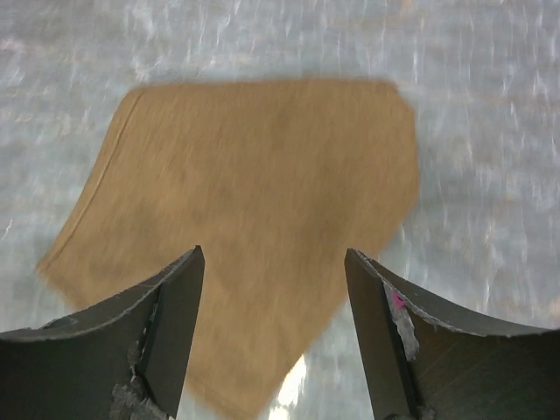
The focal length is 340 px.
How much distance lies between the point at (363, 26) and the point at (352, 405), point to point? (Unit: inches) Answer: Close to 12.6 inches.
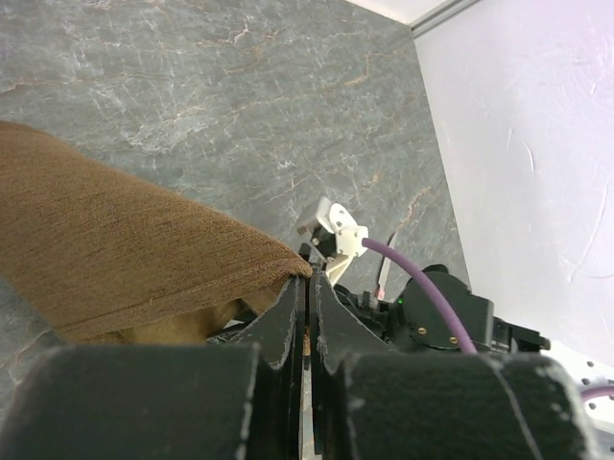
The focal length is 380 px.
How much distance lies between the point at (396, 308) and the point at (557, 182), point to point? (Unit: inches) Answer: Close to 25.0 inches.
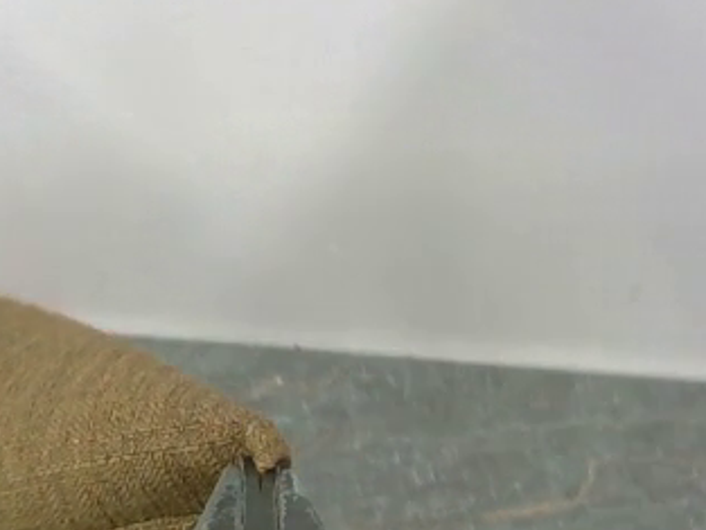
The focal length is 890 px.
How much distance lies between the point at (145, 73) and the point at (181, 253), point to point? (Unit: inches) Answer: Close to 7.0 inches.
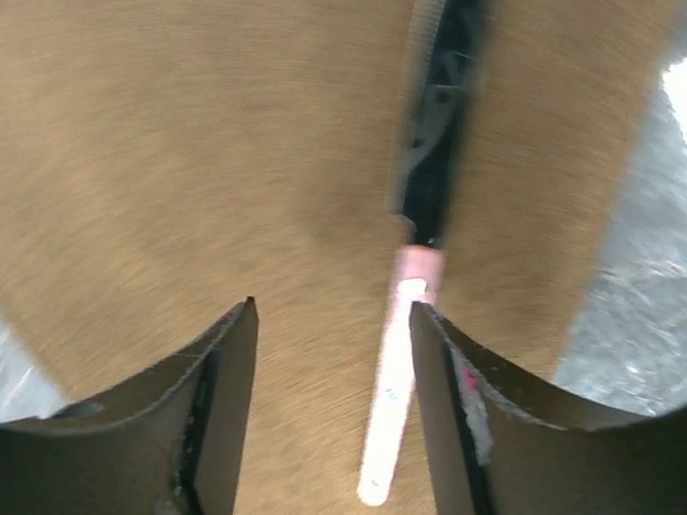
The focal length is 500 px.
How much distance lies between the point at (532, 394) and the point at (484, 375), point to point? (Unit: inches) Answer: Close to 0.4 inches.
